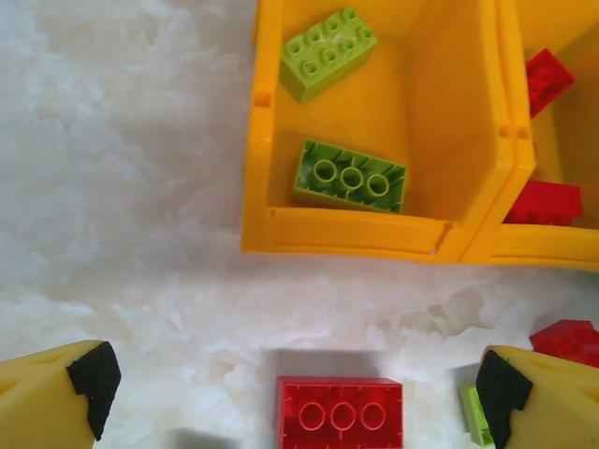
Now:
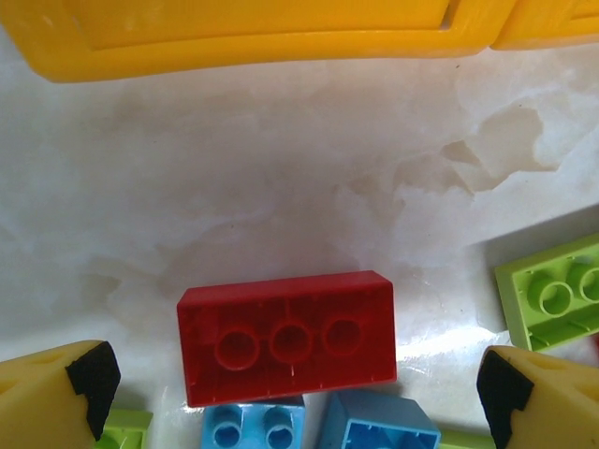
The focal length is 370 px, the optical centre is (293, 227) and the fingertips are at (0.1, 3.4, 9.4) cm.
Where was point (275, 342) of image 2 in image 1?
[333, 415]
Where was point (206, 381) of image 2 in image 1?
[291, 435]
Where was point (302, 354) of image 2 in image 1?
[349, 425]
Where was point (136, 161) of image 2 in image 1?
[258, 294]
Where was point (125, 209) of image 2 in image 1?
[246, 321]
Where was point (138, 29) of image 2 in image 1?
[294, 237]
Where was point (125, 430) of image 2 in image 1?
out of view
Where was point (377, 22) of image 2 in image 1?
[402, 248]
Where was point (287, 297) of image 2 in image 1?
[343, 386]
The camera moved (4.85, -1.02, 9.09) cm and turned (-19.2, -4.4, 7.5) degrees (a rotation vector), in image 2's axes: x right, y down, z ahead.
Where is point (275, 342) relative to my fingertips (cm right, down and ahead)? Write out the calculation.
In image 1: (333, 415)
Lens distortion: small
With the camera's turn undone = (333, 415) rotated by (19.2, 4.4, -7.5) degrees = (371, 271)
Shift in x = 371 - 275 = 96 px
Pixels from centre = 371 - 293 = 78 px
Depth = (focal length × move right - pixels from centre × move ahead) / shift = (370 × 4.85 - 78 × 9.09) / 96 = (1794.5 - 709.02) / 96 = 1085.48 / 96 = 11.3 cm
Right of the camera = (x - centre x) × depth / focal length = (275 - 293) × 11.3 / 370 = -0.5 cm
Down from the camera = (y - centre y) × depth / focal length = (342 - 227) × 11.3 / 370 = 3.5 cm
Offset = (right, down, depth) - fingertips = (-0.5, 3.5, 11.3) - (0.1, 3.4, 9.4) = (-0.6, 0.1, 1.9) cm
Between the fingers? no
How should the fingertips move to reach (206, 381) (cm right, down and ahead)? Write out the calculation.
In image 1: (291, 435)
Lens distortion: small
With the camera's turn undone = (291, 435) rotated by (19.2, 4.4, -7.5) degrees = (335, 291)
Shift in x = 335 - 206 = 129 px
Pixels from centre = 335 - 293 = 42 px
Depth = (focal length × move right - pixels from centre × move ahead) / shift = (370 × 4.85 - 42 × 9.09) / 129 = (1794.5 - 381.78) / 129 = 1412.72 / 129 = 11.0 cm
Right of the camera = (x - centre x) × depth / focal length = (206 - 293) × 11.0 / 370 = -2.6 cm
Down from the camera = (y - centre y) × depth / focal length = (381 - 227) × 11.0 / 370 = 4.6 cm
Offset = (right, down, depth) - fingertips = (-2.6, 4.6, 11.0) - (0.1, 3.4, 9.4) = (-2.7, 1.2, 1.6) cm
Between the fingers? maybe
